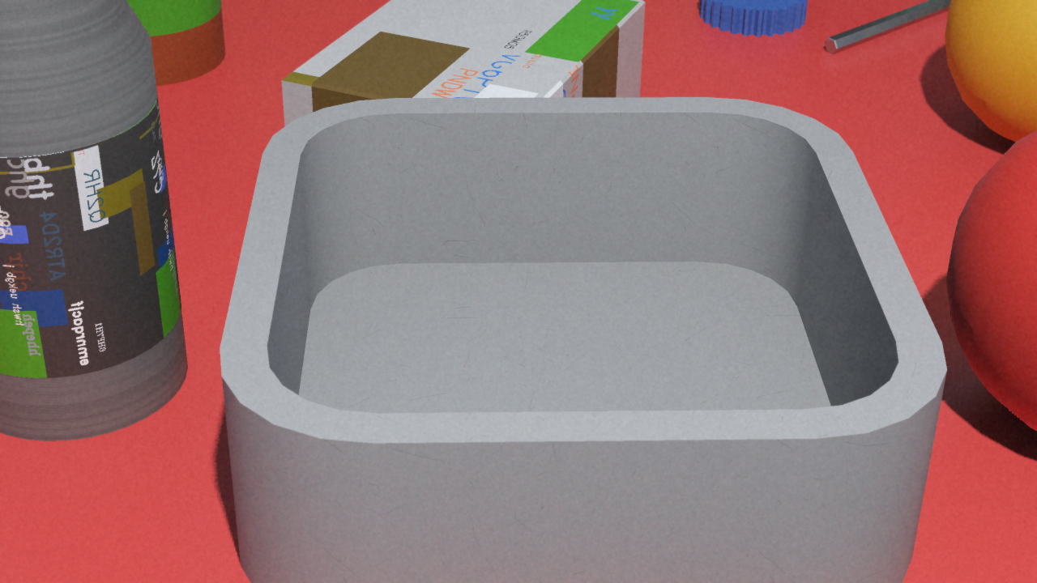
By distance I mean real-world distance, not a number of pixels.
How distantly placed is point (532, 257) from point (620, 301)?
0.025m

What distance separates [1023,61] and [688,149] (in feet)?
0.324

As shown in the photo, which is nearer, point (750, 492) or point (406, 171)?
point (750, 492)

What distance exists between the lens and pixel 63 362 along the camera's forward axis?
12.02 inches

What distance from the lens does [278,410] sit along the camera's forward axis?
255 mm

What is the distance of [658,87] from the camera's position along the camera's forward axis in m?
0.459

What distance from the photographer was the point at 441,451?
9.82 inches

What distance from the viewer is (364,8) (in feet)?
1.662

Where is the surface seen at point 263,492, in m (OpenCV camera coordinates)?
(-0.041, 0.033, 0.263)

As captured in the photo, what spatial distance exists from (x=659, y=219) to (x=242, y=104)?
140 millimetres

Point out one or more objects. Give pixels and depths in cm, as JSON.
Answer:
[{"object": "tray", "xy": [573, 316], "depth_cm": 35.0}]

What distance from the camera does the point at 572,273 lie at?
365 mm

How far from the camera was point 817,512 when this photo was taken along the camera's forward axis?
0.850 feet

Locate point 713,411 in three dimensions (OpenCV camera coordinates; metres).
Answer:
(0.031, 0.019, 0.256)

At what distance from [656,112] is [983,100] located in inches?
4.25

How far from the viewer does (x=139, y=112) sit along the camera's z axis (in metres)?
0.294

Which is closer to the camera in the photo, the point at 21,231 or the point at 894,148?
the point at 21,231

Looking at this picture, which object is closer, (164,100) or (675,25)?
(164,100)
